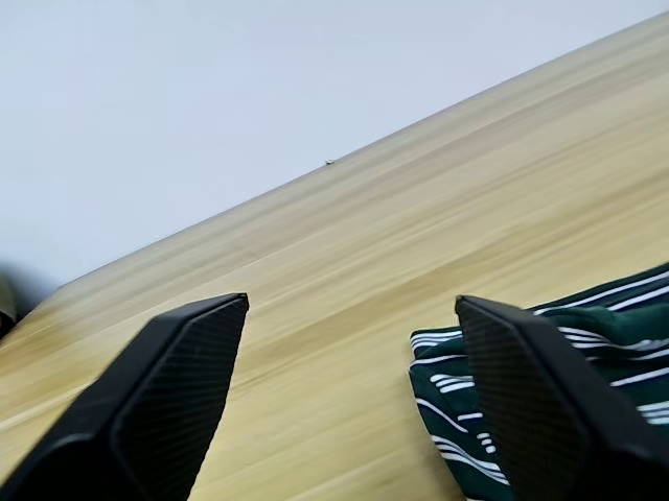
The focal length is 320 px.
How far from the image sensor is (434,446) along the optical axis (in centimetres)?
16.4

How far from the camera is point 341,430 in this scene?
18.9 cm

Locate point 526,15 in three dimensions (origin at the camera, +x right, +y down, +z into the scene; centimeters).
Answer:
(34.8, -48.1, 58.8)

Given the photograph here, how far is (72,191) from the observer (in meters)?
0.607

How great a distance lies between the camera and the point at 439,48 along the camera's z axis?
0.592m

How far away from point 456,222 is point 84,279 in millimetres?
752

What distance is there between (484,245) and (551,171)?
0.143 meters

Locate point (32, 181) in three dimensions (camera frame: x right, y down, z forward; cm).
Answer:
(-57.4, -16.9, 58.6)

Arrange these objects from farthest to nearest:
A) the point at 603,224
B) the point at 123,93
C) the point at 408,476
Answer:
the point at 123,93 → the point at 603,224 → the point at 408,476

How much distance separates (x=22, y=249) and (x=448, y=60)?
92.7cm

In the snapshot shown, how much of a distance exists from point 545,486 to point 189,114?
27.29 inches

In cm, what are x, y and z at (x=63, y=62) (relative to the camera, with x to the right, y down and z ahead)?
(-45.8, -34.7, 51.4)

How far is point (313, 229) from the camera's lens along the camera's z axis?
45.0 cm

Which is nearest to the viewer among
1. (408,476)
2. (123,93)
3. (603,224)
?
(408,476)

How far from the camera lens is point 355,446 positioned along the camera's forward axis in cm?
17.8

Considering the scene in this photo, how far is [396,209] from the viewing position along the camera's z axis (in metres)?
0.403

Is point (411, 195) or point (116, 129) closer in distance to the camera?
point (411, 195)

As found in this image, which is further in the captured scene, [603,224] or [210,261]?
[210,261]

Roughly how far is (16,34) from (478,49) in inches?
31.15

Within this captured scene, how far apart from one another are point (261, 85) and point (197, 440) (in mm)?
644

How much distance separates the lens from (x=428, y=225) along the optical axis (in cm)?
34.5

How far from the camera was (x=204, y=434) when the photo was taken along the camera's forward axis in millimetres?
74
